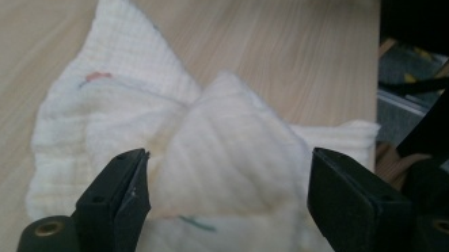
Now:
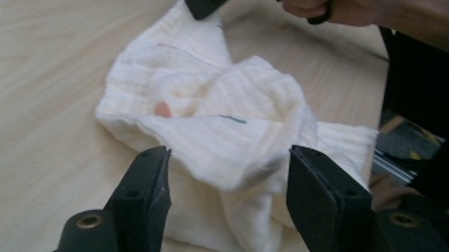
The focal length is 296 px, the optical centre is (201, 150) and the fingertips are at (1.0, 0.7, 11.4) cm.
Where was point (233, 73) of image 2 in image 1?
[201, 109]
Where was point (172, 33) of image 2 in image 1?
[101, 56]
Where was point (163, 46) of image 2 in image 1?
[93, 79]
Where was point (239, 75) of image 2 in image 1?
[208, 111]
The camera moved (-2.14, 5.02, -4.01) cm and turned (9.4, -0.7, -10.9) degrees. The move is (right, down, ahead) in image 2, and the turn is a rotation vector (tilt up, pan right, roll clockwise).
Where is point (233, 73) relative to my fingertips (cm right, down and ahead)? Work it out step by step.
Match in image 1: (201, 109)
Lens distortion: small
Without the rotation = (201, 109) rotated by (-9.4, 0.7, 10.9) degrees = (208, 159)
Parallax in y = 159 - 73 = 86 px
Pixels from centre = 159 - 150 = 9 px
Depth = (focal length · move down - pixels from centre · move ahead) / parallax = (296 · 5.02 - 9 · (-4.01)) / 86 = (1485.92 - (-36.09)) / 86 = 1522.01 / 86 = 17.7 cm
Right of the camera = (x - centre x) · depth / focal length = (233 - 201) · 17.7 / 296 = 1.9 cm
Down from the camera = (y - centre y) · depth / focal length = (73 - 150) · 17.7 / 296 = -4.6 cm
From the fingertips = (right, down, depth) - fingertips = (1.9, -4.6, 17.7) - (1.0, 0.7, 11.4) = (0.9, -5.3, 6.3) cm
Between the fingers? no
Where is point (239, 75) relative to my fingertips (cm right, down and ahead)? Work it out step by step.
Match in image 1: (208, 111)
Lens distortion: small
Without the rotation = (208, 111) rotated by (-9.4, 0.7, 10.9) degrees = (214, 162)
Parallax in y = 162 - 75 = 87 px
Pixels from centre = 162 - 150 = 12 px
Depth = (focal length · move down - pixels from centre · move ahead) / parallax = (296 · 5.02 - 12 · (-4.01)) / 87 = (1485.92 - (-48.12)) / 87 = 1534.04 / 87 = 17.6 cm
Right of the camera = (x - centre x) · depth / focal length = (239 - 201) · 17.6 / 296 = 2.3 cm
Down from the camera = (y - centre y) · depth / focal length = (75 - 150) · 17.6 / 296 = -4.5 cm
From the fingertips = (right, down, depth) - fingertips = (2.3, -4.5, 17.6) - (1.0, 0.7, 11.4) = (1.3, -5.2, 6.2) cm
Between the fingers? no
